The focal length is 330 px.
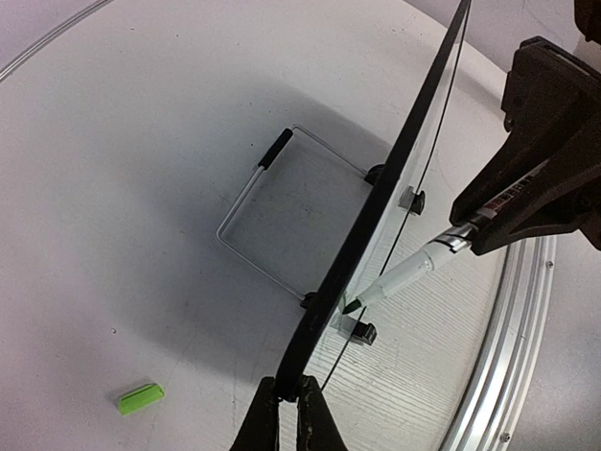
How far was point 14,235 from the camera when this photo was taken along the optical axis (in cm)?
24.2

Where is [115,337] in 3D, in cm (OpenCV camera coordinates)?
(-15.9, 9.7, 24.0)

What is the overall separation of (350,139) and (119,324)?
1.026 feet

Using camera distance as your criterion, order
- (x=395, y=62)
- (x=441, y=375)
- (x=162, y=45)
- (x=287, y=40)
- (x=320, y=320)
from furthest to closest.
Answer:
(x=395, y=62)
(x=287, y=40)
(x=162, y=45)
(x=441, y=375)
(x=320, y=320)

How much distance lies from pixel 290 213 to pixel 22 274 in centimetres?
27.9

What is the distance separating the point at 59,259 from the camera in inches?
9.78

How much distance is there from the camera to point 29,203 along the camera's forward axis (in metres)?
0.26

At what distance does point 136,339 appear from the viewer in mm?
244

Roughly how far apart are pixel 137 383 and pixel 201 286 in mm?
105

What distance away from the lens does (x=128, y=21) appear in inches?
14.68

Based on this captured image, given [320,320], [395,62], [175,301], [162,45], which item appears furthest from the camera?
[395,62]

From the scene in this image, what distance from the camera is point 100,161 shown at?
0.29 m

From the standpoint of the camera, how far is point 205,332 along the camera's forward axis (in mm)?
261

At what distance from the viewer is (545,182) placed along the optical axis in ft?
0.30

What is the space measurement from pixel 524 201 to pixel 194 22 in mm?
475

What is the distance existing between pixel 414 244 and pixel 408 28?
0.43 meters

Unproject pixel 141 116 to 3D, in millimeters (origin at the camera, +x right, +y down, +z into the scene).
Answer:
(-177, -121, 321)

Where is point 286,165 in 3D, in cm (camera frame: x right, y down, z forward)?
(-1.5, -6.3, 33.9)

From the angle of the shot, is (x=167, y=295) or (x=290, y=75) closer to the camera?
(x=167, y=295)

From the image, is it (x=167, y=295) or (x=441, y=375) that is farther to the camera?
(x=441, y=375)

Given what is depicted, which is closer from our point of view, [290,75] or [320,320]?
[320,320]

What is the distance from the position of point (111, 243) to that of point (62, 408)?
6.40 inches

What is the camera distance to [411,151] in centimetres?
10.0
